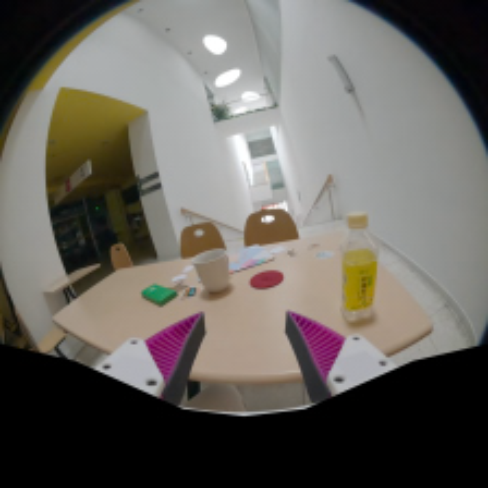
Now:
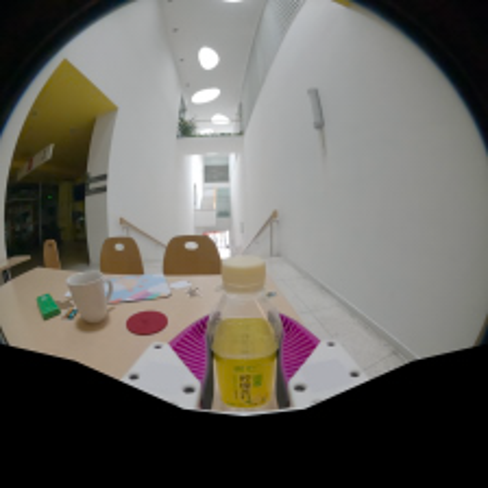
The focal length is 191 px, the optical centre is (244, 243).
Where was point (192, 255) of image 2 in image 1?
[271, 227]
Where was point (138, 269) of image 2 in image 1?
[220, 248]
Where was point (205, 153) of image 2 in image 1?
[246, 131]
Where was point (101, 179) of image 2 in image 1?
[153, 178]
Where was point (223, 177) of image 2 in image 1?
[269, 150]
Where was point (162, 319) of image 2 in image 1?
[278, 274]
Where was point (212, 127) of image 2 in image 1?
[245, 105]
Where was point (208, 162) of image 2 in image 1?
[250, 139]
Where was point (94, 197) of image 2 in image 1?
[150, 195]
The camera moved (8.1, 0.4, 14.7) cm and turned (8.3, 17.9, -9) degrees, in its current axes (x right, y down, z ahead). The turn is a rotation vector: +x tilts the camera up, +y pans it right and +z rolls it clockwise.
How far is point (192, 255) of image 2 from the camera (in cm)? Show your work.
Same point in image 1: (271, 227)
Lens distortion: small
Corrected for the turn = (271, 227) rotated by (-8.3, -17.9, 9) degrees = (211, 255)
Shift in x = 211 − 192 = 19 px
Pixels from centre = 211 − 244 = -33 px
Depth = (focal length × move right − pixels from centre × move ahead) / shift = (191 × 8.1 − (-33) × 14.7) / 19 = (1547.1 − (-485.1)) / 19 = 2032.2 / 19 = 107.0 cm
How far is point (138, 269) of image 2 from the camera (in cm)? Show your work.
Same point in image 1: (220, 248)
Lens distortion: too large to triangulate
Estimated depth ≈ 108.1 cm
